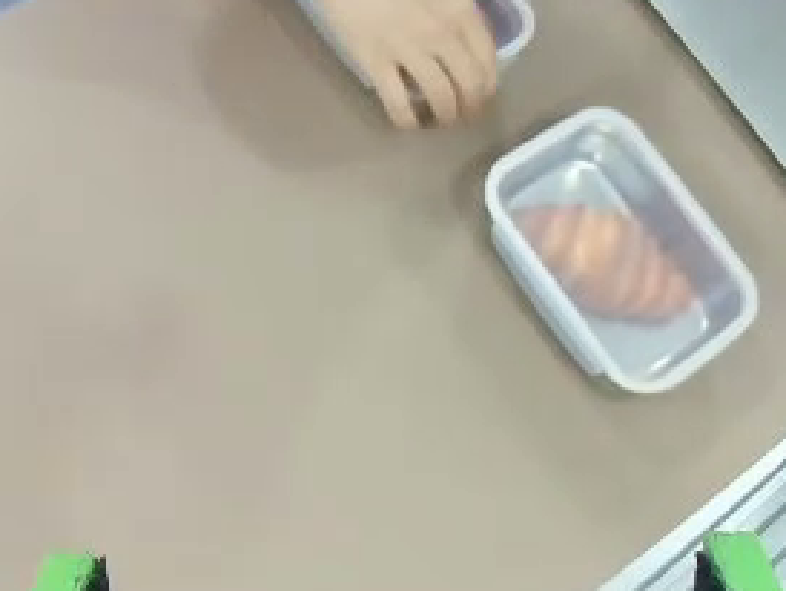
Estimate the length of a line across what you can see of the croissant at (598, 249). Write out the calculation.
Physical size ≈ 10.9 cm
Opposite edges: (562, 206), (658, 321)
Size in pixels = √((658 − 562)² + (321 − 206)²) = 150 px
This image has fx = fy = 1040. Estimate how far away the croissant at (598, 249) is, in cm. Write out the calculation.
Distance from the camera = focal length × physical size ÷ size in pixels = 1040 × 10.9 ÷ 150 = 75.6 cm
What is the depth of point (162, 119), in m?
0.736
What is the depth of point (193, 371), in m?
0.681
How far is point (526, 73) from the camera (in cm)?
79.6
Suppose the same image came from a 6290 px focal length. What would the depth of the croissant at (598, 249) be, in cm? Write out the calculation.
Distance from the camera = focal length × physical size ÷ size in pixels = 6290 × 10.9 ÷ 150 = 457.1 cm
